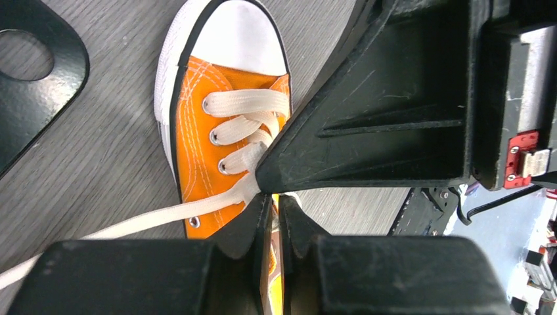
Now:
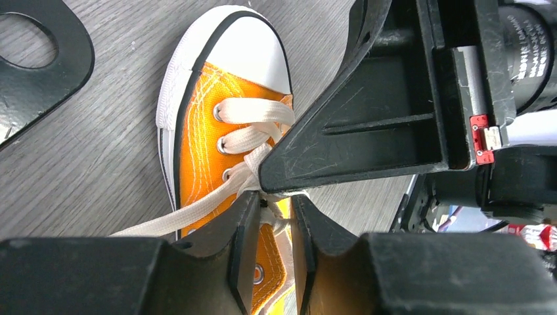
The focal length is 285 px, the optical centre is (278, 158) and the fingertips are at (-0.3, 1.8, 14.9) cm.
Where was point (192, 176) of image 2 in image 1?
[188, 167]
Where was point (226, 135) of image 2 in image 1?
[217, 127]
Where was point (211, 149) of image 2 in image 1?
[203, 142]
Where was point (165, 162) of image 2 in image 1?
[165, 152]
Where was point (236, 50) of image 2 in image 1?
[221, 38]
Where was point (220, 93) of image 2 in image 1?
[206, 87]
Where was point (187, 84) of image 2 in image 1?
[175, 80]
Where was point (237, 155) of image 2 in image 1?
[229, 146]
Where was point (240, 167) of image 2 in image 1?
[233, 156]
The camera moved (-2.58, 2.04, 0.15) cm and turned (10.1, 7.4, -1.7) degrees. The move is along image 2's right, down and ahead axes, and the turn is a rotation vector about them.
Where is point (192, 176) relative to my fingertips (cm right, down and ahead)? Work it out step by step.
Same point in image 1: (188, 167)
Lens distortion: small
Without the rotation = (188, 167) rotated by (-10.1, -7.4, 1.7) degrees = (142, 217)
Shift in x = 142 - 192 = -50 px
Pixels from centre = 142 - 278 = -136 px
Depth = (focal length * move right - pixels from centre * move ahead) / shift = (285 * (-2.58) - (-136) * 0.15) / (-50) = (-735.3 - (-20.4)) / (-50) = -714.9 / (-50) = 14.3 cm
Right of the camera = (x - centre x) * depth / focal length = (192 - 278) * 14.3 / 285 = -4.3 cm
Down from the camera = (y - centre y) * depth / focal length = (176 - 158) * 14.3 / 285 = 0.9 cm
From the fingertips = (right, down, depth) - fingertips = (-4.3, 0.9, 14.3) - (-0.3, 1.8, 14.9) = (-4.0, -0.9, -0.6) cm
Between the fingers? maybe
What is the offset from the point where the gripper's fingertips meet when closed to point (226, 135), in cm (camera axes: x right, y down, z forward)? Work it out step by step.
Same point in image 1: (217, 127)
Lens distortion: small
Without the rotation = (217, 127) rotated by (-10.1, -7.4, 1.7) degrees = (178, 175)
Shift in x = 178 - 226 = -48 px
Pixels from centre = 178 - 278 = -100 px
Depth = (focal length * move right - pixels from centre * move ahead) / shift = (285 * (-2.58) - (-100) * 0.15) / (-48) = (-735.3 - (-15)) / (-48) = -720.3 / (-48) = 15.0 cm
Right of the camera = (x - centre x) * depth / focal length = (226 - 278) * 15.0 / 285 = -2.7 cm
Down from the camera = (y - centre y) * depth / focal length = (135 - 158) * 15.0 / 285 = -1.2 cm
From the fingertips = (right, down, depth) - fingertips = (-2.7, -1.2, 15.0) - (-0.3, 1.8, 14.9) = (-2.4, -3.0, 0.1) cm
Between the fingers? no
